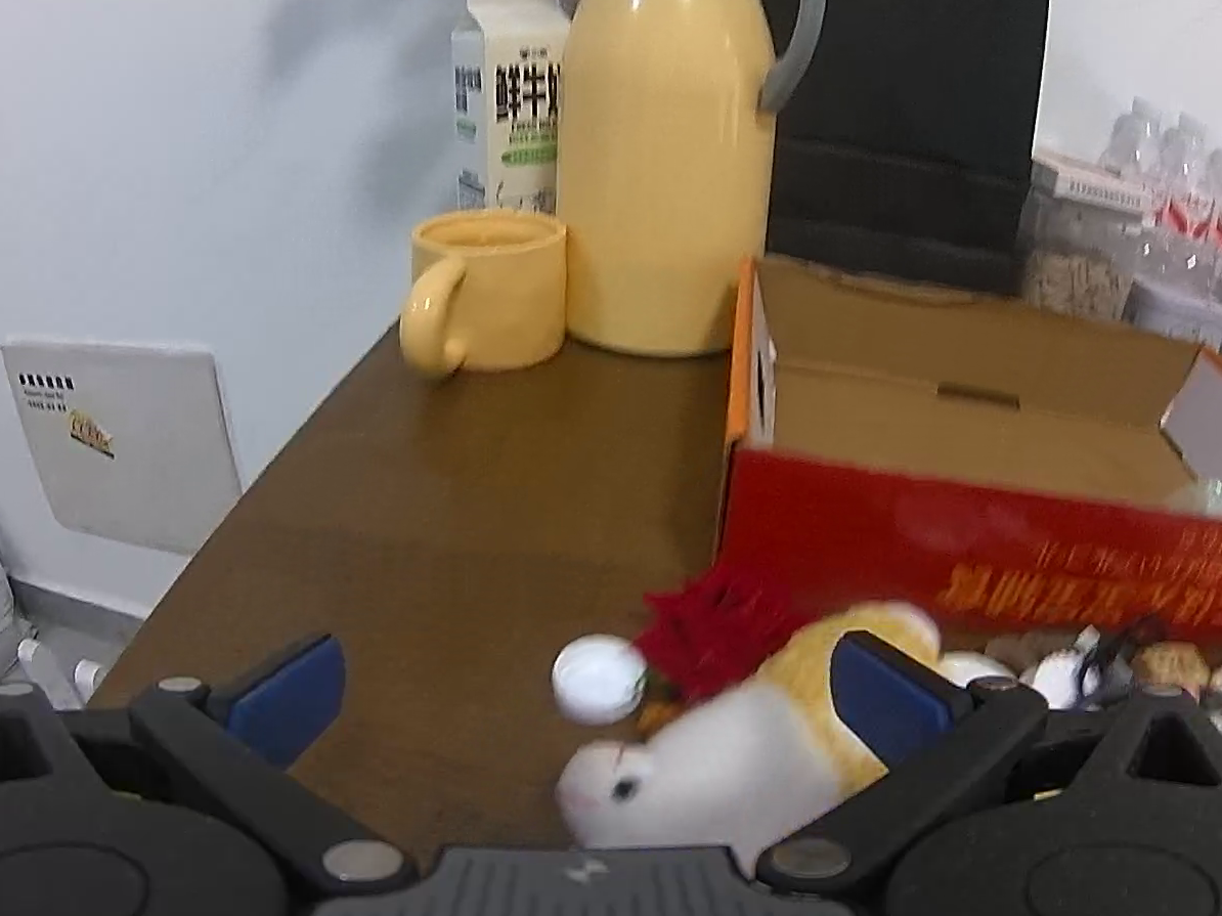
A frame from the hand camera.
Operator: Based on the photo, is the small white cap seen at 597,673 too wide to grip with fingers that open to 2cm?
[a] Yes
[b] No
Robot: a
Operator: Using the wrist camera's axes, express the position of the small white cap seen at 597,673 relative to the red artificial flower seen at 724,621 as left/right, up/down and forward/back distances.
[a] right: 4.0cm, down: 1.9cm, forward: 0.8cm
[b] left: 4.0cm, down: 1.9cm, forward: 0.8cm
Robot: b
